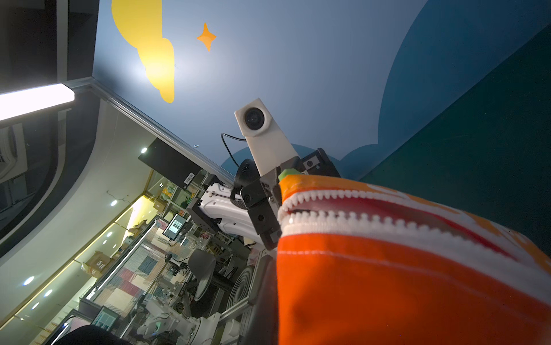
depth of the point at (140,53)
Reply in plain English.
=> Estimated at 25.3 inches.
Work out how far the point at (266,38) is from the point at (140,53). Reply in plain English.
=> ~17.3 inches
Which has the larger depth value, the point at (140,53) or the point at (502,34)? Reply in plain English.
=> It would be the point at (140,53).
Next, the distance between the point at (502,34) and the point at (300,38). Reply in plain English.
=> I get 18.0 inches.
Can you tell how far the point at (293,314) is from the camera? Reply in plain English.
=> I'd say 2.4 inches.
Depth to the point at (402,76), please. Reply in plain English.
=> It's 20.3 inches away.
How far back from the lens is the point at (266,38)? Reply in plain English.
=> Estimated at 21.4 inches.
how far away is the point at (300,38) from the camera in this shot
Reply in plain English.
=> Approximately 20.8 inches.
